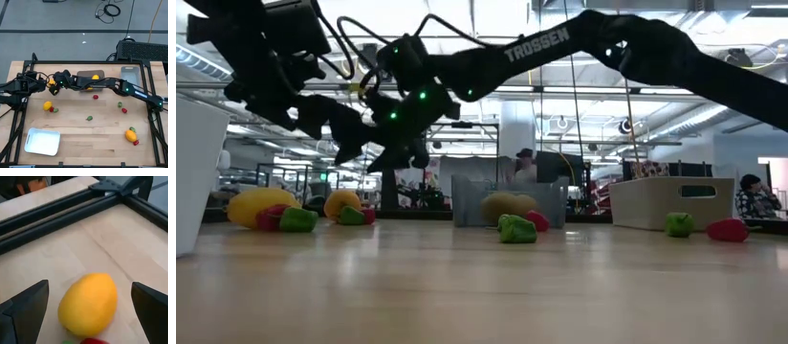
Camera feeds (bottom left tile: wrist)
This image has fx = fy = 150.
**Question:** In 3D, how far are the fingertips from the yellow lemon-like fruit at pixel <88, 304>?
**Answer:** ~4 centimeters.

